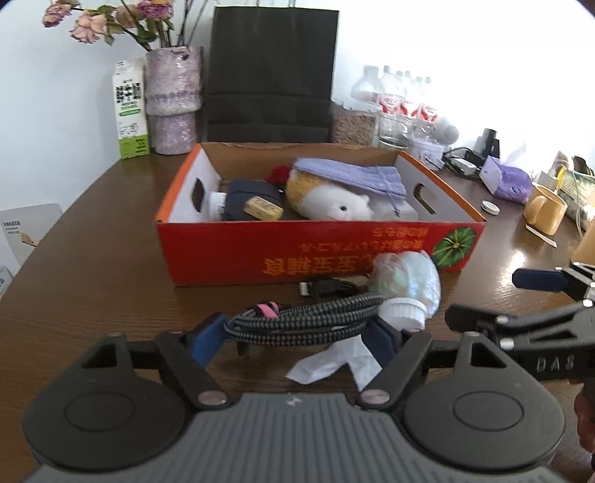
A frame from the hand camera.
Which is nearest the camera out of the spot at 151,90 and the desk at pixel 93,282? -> Closer: the desk at pixel 93,282
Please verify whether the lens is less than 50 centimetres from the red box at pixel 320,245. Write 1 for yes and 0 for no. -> 1
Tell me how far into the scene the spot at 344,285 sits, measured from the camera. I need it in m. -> 0.247 metres.
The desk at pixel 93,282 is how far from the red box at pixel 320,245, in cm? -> Around 23.7 centimetres, point to point.
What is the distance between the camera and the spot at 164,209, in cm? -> That's 21.9 centimetres.
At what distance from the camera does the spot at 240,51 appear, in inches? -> Around 17.3 inches.
